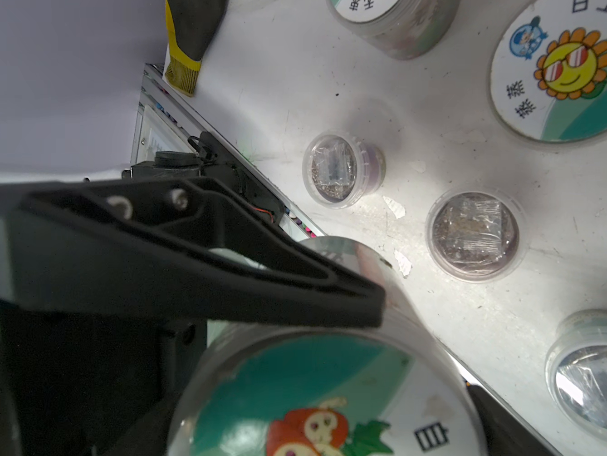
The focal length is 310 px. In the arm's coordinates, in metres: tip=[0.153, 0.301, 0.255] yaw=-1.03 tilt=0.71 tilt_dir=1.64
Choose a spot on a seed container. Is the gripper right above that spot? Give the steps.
Seed container: pixel (329, 417)
Spot straight below the gripper: (464, 270)
Error right in the image ~ 0.012 m (measured parallel to the ground, though from here the point appears left of the landing spot)
Error up in the image ~ 0.010 m (measured parallel to the ground, though from here the point appears below the landing spot)
Image right, in the arm's axes = (cos(yaw), sin(yaw)) = (cos(-1.03), sin(-1.03)) = (0.515, -0.857)
Image up, in the arm's axes = (-sin(yaw), cos(yaw)) = (0.857, 0.515)
Move = error right * image right + error up * image up = 0.012 * (0.515, -0.857) + 0.010 * (0.857, 0.515) = (0.015, -0.005) m
Target = tip + move = (0.153, 0.301) + (0.015, -0.005) = (0.168, 0.296) m
Distance to move = sqrt(0.015**2 + (-0.005)**2) = 0.016 m
Lined up (within 0.02 m)? 0.016 < 0.02, so yes
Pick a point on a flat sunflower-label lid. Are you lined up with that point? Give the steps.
Flat sunflower-label lid: pixel (580, 58)
Spot straight below the gripper: (464, 270)
Error right in the image ~ 0.055 m
Error up in the image ~ 0.123 m
Image right, in the arm's axes = (cos(yaw), sin(yaw)) = (cos(-1.03), sin(-1.03)) = (0.515, -0.857)
Image up, in the arm's axes = (-sin(yaw), cos(yaw)) = (0.857, 0.515)
Move = error right * image right + error up * image up = 0.055 * (0.515, -0.857) + 0.123 * (0.857, 0.515) = (0.134, 0.016) m
Target = tip + move = (0.153, 0.301) + (0.134, 0.016) = (0.287, 0.317) m
Distance to move = sqrt(0.134**2 + 0.016**2) = 0.135 m
Lined up (within 0.02 m)? 0.135 >= 0.02, so no
